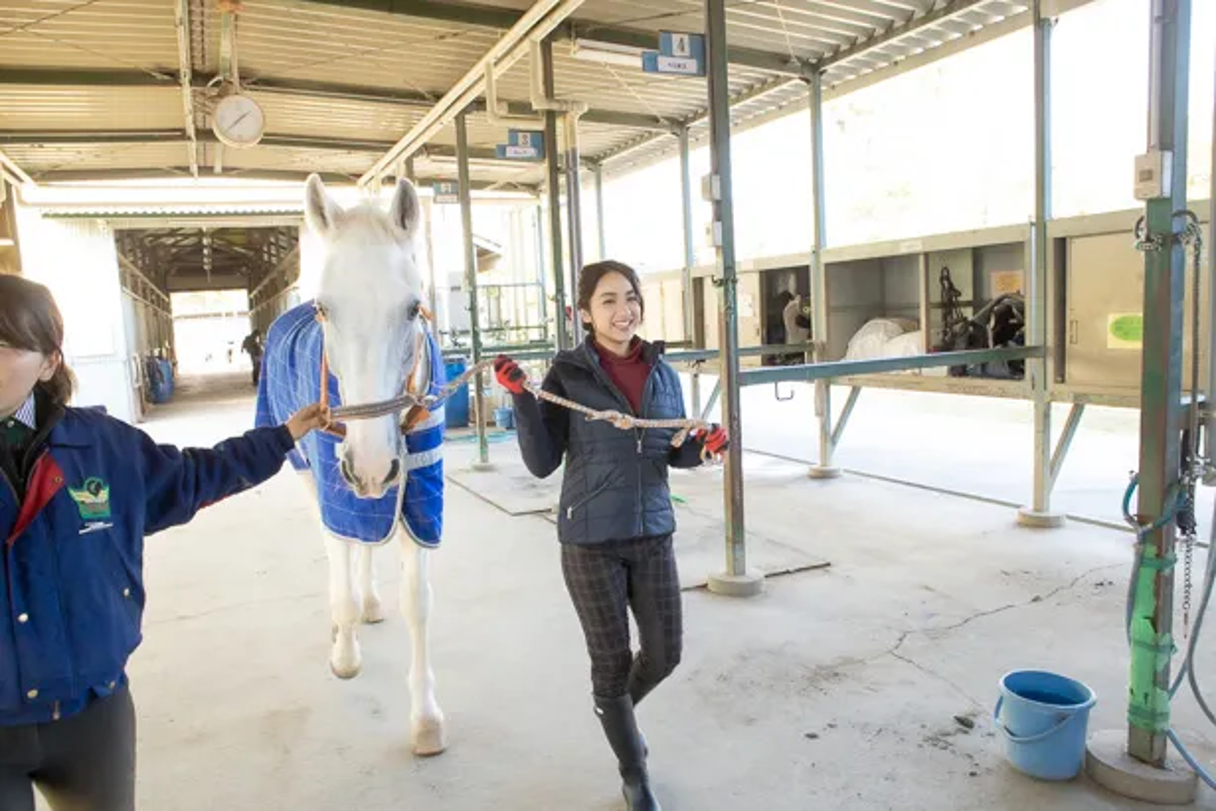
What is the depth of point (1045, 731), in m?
2.137
